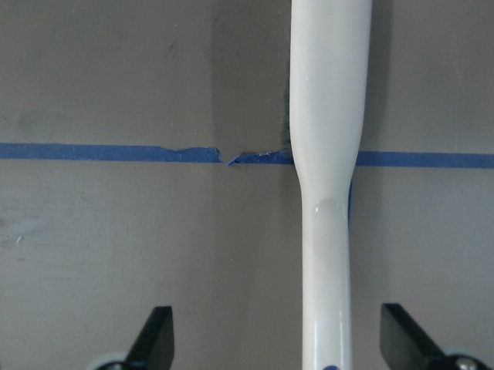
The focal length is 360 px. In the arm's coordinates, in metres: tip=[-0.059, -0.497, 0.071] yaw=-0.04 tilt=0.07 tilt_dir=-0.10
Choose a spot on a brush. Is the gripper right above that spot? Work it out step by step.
Brush: pixel (329, 28)
Going straight down, the gripper lands at: (258, 258)
Gap right in the picture ~ 0.032 m
Gap up in the picture ~ 0.131 m
Picture right, in the arm's axes = (cos(yaw), sin(yaw)) = (cos(-0.04), sin(-0.04)) = (0.999, -0.040)
Picture up, in the arm's axes = (-sin(yaw), cos(yaw)) = (0.040, 0.999)
Move = gap right * picture right + gap up * picture up = 0.032 * (0.999, -0.040) + 0.131 * (0.040, 0.999) = (0.037, 0.130) m
Goal = tip + move = (-0.059, -0.497) + (0.037, 0.130) = (-0.022, -0.367) m
Distance to move = sqrt(0.037**2 + 0.130**2) = 0.135 m
Lined up (within 0.02 m)? 0.135 >= 0.02, so no
